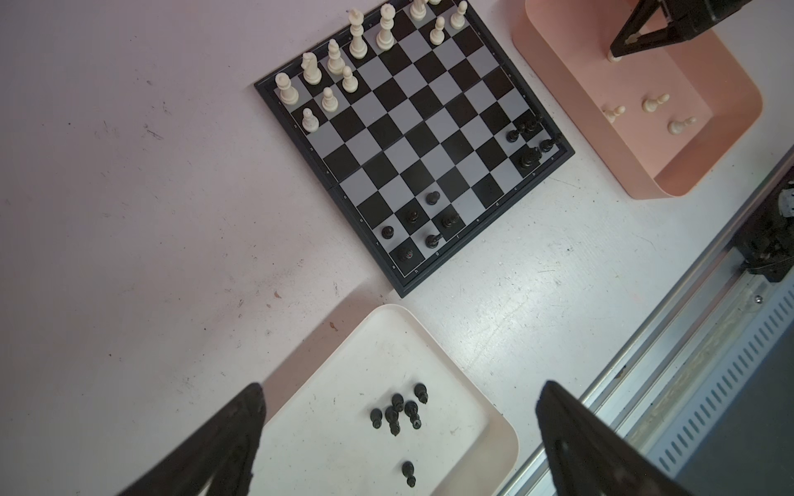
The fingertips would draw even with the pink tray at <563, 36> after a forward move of 35.7 cm.
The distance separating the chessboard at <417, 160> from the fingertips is 23.8 cm.
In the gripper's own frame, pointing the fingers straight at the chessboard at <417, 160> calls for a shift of 2.3 cm to the right and 3.0 cm up.
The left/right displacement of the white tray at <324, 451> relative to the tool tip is 7.1 cm to the left.
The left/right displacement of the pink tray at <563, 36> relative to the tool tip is 21.3 cm to the right.
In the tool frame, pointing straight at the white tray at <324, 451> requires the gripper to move down.
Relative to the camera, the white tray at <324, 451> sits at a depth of 27.0 cm.
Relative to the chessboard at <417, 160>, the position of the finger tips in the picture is lower.
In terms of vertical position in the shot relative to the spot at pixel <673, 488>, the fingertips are further up.
